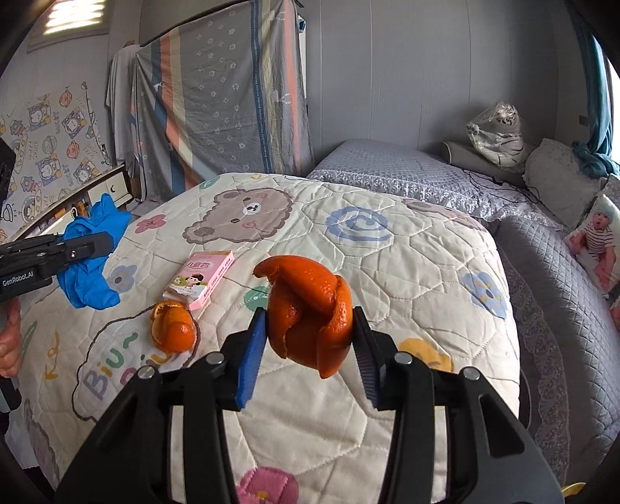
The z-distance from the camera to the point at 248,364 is 8 cm.
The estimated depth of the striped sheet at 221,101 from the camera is 132 cm.
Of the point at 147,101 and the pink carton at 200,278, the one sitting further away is the point at 147,101.
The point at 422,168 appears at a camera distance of 120 cm.
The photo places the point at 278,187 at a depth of 53 cm.
